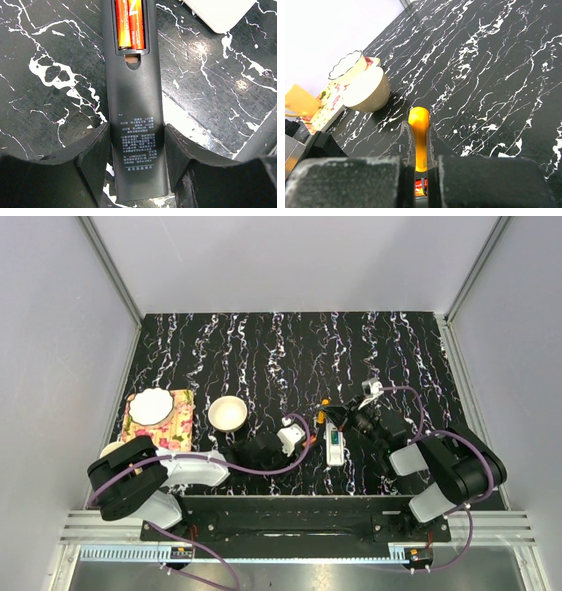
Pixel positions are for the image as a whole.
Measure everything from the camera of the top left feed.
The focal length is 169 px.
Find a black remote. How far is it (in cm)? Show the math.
Location: (134, 99)
Edge pixels: (108, 101), (161, 97)
Size in pixels = sqrt((161 - 108)**2 + (101 - 97)**2) = 53 px
Physical size ~ 4.4 cm
Distance = focal length * physical size / size in pixels = 169 * 4.4 / 53 = 14.0 cm
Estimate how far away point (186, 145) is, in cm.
9.2
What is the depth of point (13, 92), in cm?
14.6
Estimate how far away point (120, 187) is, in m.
0.139
